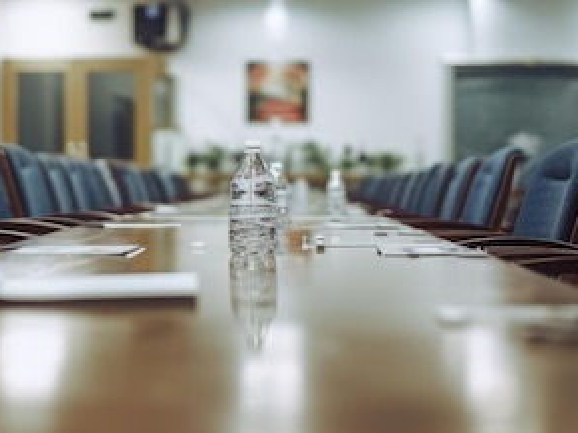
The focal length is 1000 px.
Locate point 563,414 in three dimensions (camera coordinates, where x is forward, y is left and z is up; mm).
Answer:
(560, -149, -108)

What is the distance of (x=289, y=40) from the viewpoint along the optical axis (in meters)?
11.7

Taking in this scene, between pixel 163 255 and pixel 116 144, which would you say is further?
pixel 116 144

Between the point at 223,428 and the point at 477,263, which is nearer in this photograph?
the point at 223,428

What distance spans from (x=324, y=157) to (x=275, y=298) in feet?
34.5

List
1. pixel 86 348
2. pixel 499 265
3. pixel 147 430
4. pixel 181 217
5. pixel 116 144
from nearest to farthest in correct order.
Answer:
pixel 147 430
pixel 86 348
pixel 499 265
pixel 181 217
pixel 116 144

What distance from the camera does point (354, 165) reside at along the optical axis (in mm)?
11507

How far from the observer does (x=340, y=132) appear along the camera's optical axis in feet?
38.5

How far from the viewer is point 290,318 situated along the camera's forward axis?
0.94 metres

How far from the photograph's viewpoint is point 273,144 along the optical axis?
11.7 meters

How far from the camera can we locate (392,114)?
1170 centimetres

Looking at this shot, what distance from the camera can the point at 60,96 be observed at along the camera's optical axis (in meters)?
11.2

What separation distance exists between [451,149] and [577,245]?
9.18 m

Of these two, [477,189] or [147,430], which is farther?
[477,189]

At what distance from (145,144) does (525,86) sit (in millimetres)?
4365

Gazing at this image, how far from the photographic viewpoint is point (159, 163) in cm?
1085

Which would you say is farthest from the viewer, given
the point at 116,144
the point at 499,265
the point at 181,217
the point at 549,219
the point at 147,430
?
the point at 116,144

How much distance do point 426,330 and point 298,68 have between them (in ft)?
36.0

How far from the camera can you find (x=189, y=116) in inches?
461

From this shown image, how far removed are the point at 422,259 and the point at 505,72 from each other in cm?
1026

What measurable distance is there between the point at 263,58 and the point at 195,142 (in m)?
1.27

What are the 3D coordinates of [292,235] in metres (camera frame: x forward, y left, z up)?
(2.47, -0.01, -0.05)

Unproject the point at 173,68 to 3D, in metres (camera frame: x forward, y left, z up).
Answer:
(11.64, 1.36, 1.75)
